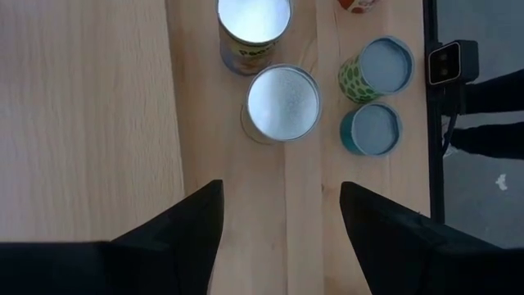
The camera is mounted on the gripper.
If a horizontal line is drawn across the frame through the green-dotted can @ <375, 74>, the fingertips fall below it.
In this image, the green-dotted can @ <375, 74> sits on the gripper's right.
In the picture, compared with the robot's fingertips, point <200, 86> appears higher.
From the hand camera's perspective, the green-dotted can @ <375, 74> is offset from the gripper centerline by 3.5 cm up.
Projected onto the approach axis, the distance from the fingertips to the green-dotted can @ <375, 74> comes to 20.3 cm.
